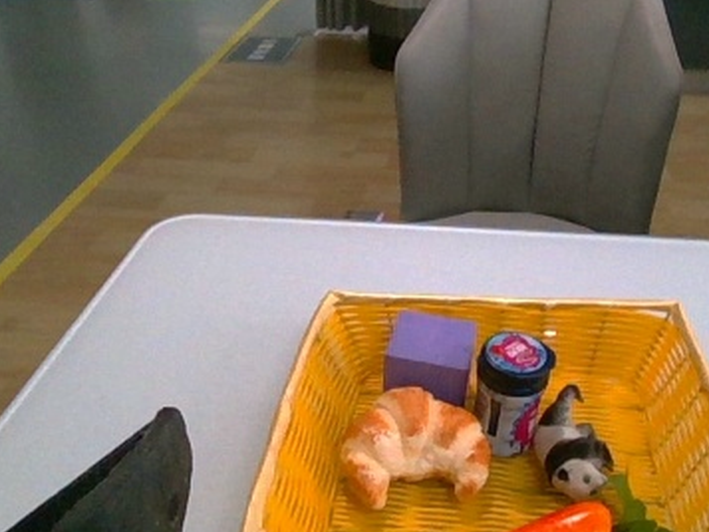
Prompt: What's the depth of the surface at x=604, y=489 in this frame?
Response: Close to 0.480 meters.

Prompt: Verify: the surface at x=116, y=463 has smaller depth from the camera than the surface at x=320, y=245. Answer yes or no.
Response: Yes.

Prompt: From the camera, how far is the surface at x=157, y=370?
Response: I'd say 0.668 meters.

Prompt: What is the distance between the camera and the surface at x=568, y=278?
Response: The surface at x=568, y=278 sits about 0.759 meters away.

